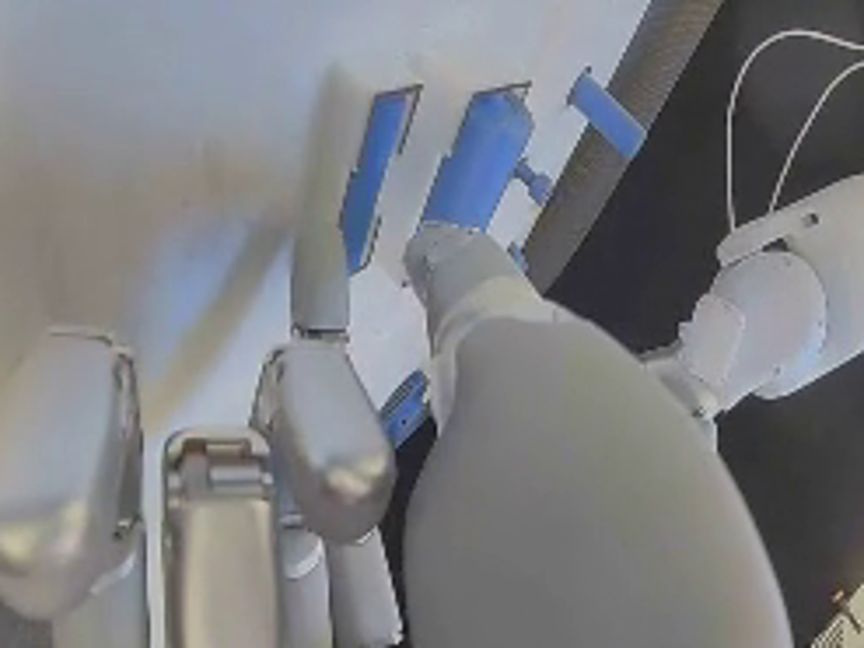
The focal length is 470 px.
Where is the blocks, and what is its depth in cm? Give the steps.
Location: (480, 162)
Opposite edges: (452, 149), (512, 178)
Apparent size = √((512 − 452)² + (178 − 149)²) = 67 px
True size ≈ 2.1 cm
Distance from the camera = focal length × true size ÷ apparent size = 470 × 2.1 ÷ 67 = 14.7 cm
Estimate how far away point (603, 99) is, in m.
0.214
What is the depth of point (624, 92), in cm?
35.6
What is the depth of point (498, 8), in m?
0.138
